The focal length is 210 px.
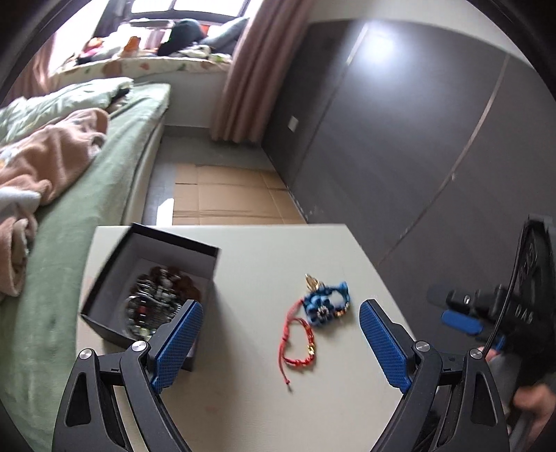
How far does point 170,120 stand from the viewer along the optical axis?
4.193ft

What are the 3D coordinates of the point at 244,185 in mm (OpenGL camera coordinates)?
(-206, 328, -1202)

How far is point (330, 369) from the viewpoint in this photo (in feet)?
0.68

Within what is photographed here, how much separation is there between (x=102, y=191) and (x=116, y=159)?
12.6 cm

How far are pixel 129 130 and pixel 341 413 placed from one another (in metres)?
0.76

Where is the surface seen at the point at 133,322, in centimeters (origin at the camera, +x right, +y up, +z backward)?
(-12.8, -7.1, -14.7)

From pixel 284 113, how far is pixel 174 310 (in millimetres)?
1500

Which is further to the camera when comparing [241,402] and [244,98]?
[244,98]

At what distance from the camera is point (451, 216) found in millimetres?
467

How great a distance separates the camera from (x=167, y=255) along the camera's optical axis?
0.21m

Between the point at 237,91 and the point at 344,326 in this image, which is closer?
the point at 344,326

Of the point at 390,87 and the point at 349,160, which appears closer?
the point at 390,87

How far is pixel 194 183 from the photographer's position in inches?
42.10

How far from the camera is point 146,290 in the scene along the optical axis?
6.77 inches

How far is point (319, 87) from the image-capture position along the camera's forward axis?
37.82 inches

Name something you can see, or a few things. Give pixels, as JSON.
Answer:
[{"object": "red string bracelet", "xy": [297, 344]}]

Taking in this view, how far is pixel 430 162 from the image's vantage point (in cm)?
51.2

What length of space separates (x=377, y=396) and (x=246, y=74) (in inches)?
63.85
